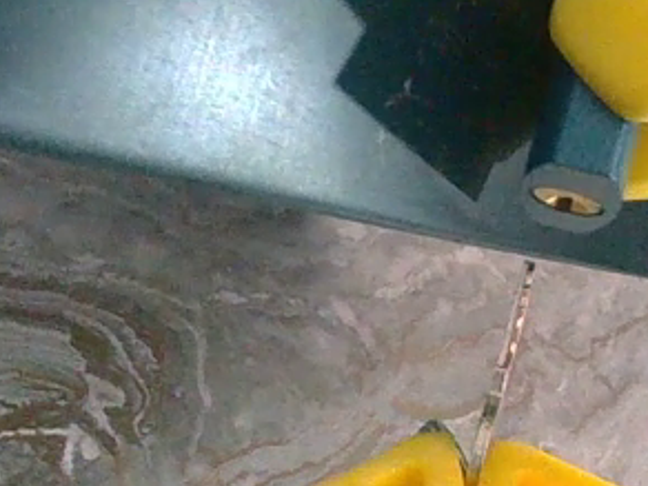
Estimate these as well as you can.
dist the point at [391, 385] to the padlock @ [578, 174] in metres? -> 0.146
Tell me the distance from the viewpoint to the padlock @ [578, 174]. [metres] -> 0.085
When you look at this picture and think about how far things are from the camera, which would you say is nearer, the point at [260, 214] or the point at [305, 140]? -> point at [305, 140]
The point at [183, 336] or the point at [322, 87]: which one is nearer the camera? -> point at [322, 87]
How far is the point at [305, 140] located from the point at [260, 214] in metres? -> 0.155
